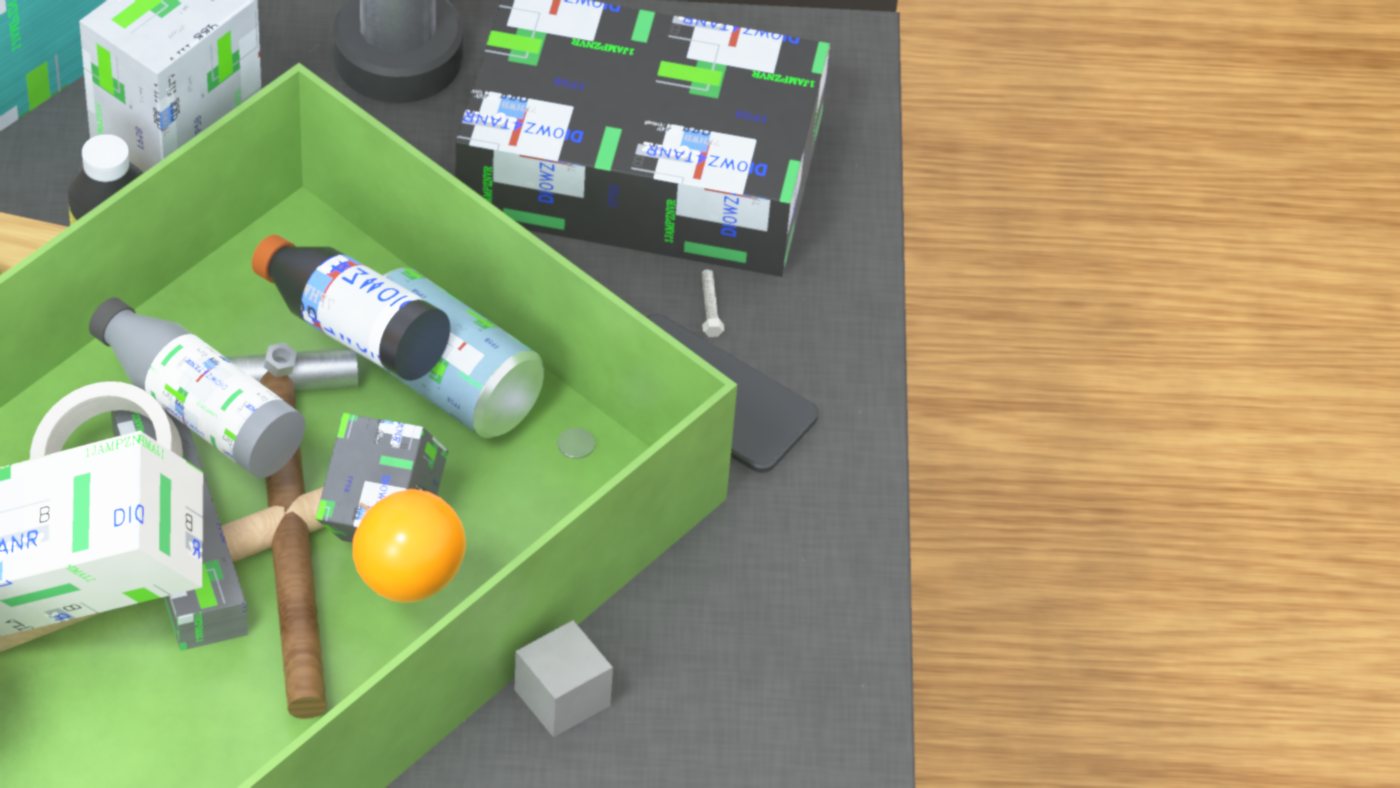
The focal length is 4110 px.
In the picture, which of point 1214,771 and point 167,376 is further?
point 1214,771

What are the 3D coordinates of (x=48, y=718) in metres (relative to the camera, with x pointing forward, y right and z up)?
(2.580, -0.409, -0.204)

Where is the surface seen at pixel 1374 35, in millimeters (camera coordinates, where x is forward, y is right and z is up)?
(3884, 638, 339)

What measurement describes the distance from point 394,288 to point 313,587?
0.203 m

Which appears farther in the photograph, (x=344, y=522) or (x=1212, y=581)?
(x=1212, y=581)

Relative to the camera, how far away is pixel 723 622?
2.658 m

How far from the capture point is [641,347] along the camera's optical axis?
2.675m

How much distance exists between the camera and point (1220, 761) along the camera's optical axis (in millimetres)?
3350

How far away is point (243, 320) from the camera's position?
9.162 ft

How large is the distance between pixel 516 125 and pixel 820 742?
0.501 meters

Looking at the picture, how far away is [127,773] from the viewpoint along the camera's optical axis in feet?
8.389

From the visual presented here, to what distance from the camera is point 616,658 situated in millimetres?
2636

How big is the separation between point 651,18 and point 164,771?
26.32 inches

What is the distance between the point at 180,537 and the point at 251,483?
197mm

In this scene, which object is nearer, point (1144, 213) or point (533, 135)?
point (533, 135)

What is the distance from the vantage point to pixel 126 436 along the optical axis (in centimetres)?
249.9

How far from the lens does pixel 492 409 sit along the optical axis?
8.831ft

